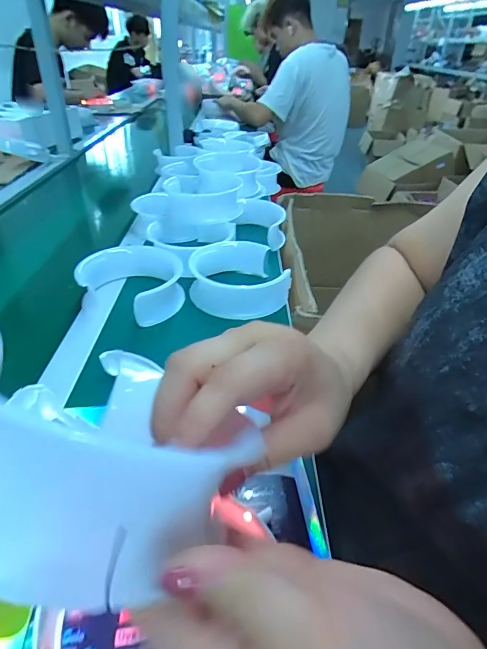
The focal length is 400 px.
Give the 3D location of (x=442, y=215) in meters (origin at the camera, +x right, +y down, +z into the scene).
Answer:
(0.184, -0.101, 0.372)

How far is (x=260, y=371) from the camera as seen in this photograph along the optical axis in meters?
0.183

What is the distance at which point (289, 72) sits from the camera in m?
1.577

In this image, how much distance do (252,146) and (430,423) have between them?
1.110 m

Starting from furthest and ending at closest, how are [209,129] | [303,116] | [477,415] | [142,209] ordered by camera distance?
1. [303,116]
2. [209,129]
3. [142,209]
4. [477,415]

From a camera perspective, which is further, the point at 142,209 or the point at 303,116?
the point at 303,116

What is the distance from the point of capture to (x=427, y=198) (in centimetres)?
226.7

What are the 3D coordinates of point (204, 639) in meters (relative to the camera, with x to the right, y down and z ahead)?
(-0.013, 0.103, 0.132)

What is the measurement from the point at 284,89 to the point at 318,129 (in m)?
0.213

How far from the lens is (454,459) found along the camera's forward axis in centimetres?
19.1

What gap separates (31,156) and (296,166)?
1095 mm

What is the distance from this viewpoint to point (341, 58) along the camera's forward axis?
5.531 feet

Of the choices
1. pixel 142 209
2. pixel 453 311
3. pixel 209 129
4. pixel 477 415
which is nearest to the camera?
pixel 477 415

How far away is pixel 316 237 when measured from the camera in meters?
0.954

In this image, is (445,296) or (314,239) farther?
(314,239)

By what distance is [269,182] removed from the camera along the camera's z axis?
3.228 ft

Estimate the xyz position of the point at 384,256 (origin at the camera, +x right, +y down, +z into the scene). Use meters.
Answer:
(0.139, -0.067, 0.398)

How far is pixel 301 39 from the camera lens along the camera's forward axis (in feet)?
5.439

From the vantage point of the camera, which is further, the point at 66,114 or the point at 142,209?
the point at 66,114

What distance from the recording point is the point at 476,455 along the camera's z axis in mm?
185

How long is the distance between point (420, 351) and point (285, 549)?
0.130 m

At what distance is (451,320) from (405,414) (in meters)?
0.059

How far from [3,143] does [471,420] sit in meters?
1.323
